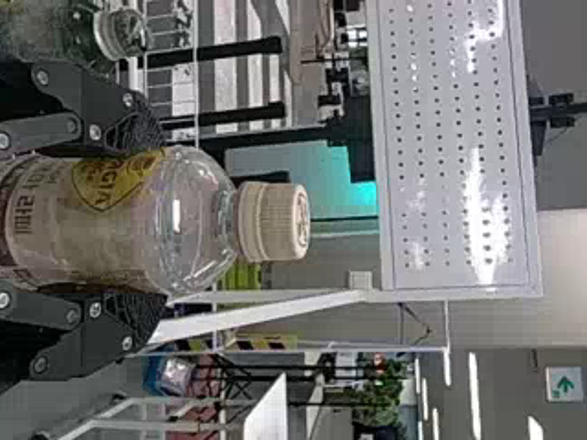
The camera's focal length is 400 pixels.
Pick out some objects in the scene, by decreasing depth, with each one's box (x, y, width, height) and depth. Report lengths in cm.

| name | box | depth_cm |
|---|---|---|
| green exit sign | [545, 367, 40, 35] | 258.0 |
| white perforated metal panel | [367, 0, 174, 299] | 50.0 |

